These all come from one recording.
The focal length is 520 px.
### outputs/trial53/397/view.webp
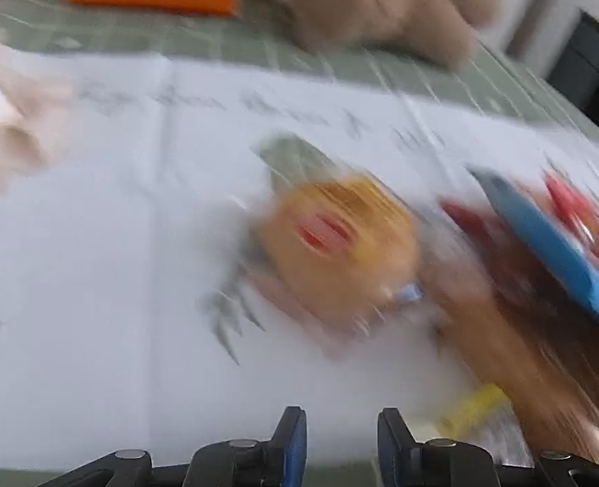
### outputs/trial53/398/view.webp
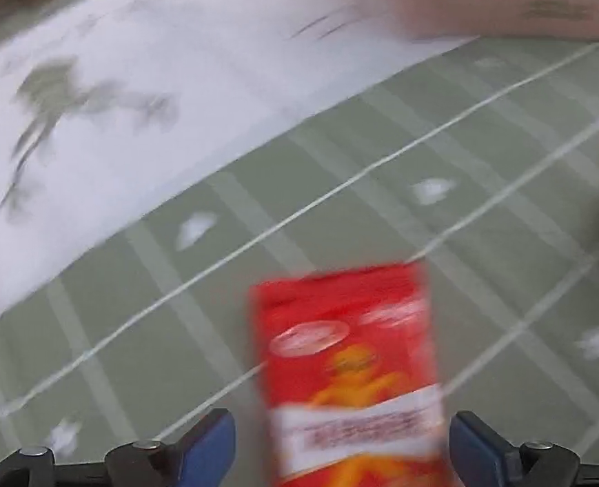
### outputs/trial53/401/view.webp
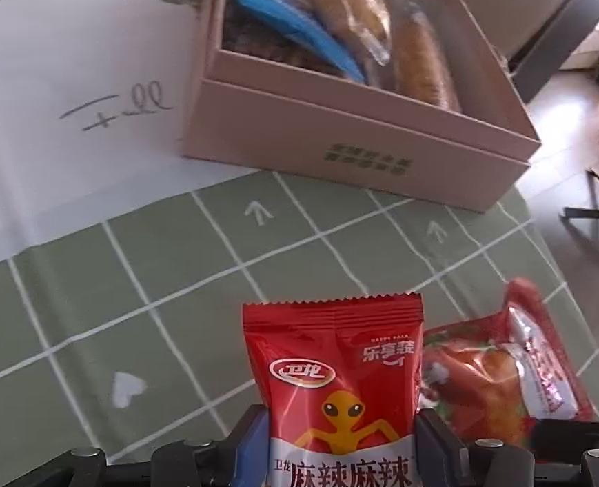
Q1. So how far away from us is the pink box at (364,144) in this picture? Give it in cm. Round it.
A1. 27

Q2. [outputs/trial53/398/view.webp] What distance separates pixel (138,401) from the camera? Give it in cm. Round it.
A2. 18

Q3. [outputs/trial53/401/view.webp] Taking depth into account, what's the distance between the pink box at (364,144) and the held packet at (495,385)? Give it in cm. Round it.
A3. 14

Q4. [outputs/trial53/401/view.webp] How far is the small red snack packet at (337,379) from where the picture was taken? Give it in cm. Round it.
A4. 15

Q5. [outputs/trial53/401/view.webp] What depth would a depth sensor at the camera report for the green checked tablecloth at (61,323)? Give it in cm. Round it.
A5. 19

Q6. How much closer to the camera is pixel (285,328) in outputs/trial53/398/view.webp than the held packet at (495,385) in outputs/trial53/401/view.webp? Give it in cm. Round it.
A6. 4

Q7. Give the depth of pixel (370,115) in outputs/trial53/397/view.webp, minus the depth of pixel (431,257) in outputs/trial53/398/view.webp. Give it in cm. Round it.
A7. 17

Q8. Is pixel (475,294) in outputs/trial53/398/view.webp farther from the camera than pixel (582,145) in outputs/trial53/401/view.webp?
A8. No.

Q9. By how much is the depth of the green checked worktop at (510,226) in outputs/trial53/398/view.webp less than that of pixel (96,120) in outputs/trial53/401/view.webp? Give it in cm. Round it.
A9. 5

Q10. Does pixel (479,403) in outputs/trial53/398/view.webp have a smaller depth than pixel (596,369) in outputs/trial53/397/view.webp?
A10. Yes.

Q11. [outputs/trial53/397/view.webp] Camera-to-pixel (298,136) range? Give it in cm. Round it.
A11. 33

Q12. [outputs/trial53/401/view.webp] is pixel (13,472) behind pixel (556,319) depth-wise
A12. No.

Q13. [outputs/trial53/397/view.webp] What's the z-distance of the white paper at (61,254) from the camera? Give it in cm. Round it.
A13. 21

